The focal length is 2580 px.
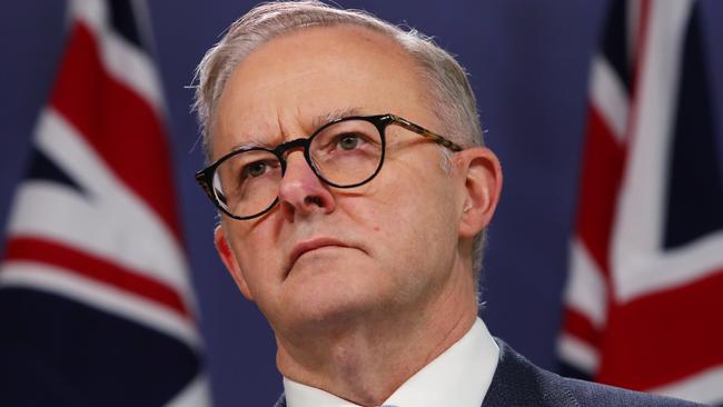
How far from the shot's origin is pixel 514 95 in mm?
5793

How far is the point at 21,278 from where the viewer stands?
5.29 meters

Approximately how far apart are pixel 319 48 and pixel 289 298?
376mm

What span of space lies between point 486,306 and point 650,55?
0.64 m

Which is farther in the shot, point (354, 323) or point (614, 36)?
point (614, 36)

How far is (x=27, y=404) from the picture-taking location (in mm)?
5379

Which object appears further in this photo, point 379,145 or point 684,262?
point 684,262

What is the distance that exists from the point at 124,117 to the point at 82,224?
333 millimetres

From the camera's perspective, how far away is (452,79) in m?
3.24

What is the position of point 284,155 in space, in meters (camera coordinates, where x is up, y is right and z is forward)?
(0.05, -0.09, 2.92)

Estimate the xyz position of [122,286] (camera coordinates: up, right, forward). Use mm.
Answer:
(-171, -491, 5320)

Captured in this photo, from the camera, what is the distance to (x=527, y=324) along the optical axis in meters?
5.66

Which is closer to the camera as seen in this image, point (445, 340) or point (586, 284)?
point (445, 340)

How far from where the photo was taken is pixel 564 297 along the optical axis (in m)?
5.58

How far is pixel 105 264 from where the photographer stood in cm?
527

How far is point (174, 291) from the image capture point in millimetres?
5336

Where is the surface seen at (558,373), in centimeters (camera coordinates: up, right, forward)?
(-35, 41, 539)

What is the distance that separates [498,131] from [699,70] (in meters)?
0.53

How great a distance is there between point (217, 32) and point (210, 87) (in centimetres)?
242

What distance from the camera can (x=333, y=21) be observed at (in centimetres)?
323

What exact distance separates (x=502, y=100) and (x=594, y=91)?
32 centimetres
